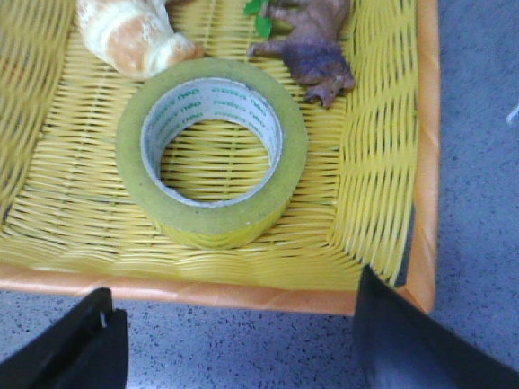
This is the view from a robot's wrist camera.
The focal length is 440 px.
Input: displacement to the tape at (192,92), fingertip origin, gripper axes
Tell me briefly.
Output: Estimate: 2.7 centimeters left, 3.4 centimeters up and 18.0 centimeters forward.
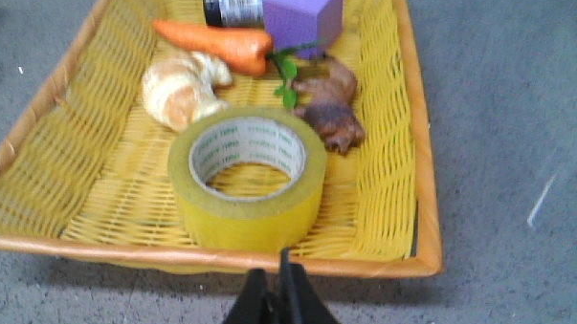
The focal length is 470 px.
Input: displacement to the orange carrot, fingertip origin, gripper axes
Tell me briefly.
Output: Estimate: 3.0 centimeters left, 2.7 centimeters up and 36.5 centimeters forward.
